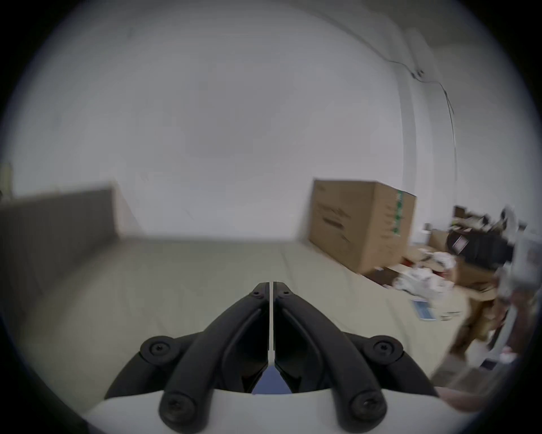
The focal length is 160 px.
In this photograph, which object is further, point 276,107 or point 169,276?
point 276,107

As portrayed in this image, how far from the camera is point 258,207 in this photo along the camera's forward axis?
115.3cm

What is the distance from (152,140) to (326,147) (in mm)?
1329

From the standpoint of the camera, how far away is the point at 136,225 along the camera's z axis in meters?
0.899

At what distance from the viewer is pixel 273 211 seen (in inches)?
46.99

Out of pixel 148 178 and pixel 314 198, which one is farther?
pixel 314 198

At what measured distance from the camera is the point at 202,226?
1.058 m

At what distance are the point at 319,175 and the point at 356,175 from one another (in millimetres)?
435

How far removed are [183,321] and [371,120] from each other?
2.100 metres

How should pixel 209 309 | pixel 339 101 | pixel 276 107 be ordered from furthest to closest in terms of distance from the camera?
1. pixel 339 101
2. pixel 276 107
3. pixel 209 309

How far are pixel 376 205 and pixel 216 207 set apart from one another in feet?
3.220

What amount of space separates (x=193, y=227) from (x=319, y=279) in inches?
34.29

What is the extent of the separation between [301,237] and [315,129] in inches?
35.61

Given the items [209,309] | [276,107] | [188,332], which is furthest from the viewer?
[276,107]

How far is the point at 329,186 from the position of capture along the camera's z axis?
1.054 meters

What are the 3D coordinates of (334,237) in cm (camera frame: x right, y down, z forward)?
(41.2, 12.8, 98.2)

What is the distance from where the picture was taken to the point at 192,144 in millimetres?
918

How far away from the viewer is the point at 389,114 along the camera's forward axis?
135.7 centimetres

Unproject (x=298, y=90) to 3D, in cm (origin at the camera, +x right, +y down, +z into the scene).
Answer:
(22.1, -103.1, 102.5)

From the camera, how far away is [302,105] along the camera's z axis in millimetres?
1067

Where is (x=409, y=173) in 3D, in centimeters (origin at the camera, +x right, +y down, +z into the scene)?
(192.1, -62.1, 163.2)

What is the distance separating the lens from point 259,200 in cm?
114.4

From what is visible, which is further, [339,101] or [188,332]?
[339,101]
